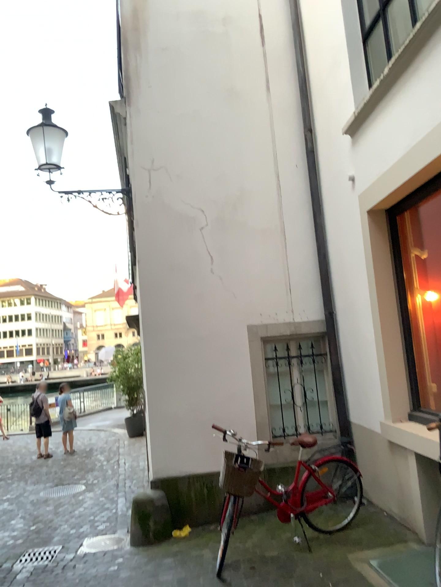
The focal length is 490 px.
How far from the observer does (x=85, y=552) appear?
4496mm

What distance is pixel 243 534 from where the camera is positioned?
442cm

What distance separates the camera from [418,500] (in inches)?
152

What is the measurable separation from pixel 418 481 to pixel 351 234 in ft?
7.51

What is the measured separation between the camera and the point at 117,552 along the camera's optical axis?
4.44 meters

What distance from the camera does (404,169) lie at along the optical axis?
3705 millimetres

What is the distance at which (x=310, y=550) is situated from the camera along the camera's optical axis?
3965mm

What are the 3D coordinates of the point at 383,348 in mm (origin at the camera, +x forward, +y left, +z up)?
(4465, -1490, -559)

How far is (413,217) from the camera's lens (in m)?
4.48

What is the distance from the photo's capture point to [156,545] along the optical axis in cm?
449

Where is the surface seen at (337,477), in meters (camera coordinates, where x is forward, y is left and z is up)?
(4.45, -1.07, -1.72)

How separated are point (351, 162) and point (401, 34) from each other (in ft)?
3.72

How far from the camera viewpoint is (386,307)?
14.7ft

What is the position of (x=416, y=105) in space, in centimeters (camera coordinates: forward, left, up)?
(344, -137, 127)
